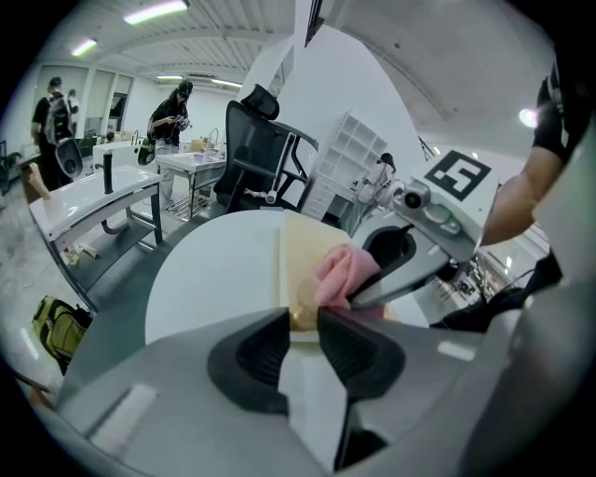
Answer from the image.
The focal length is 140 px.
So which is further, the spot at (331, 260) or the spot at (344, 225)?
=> The spot at (344, 225)
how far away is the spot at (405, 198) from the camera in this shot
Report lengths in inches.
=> 5 inches
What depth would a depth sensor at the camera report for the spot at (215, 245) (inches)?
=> 7 inches
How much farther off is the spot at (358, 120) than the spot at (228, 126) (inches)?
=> 50 inches
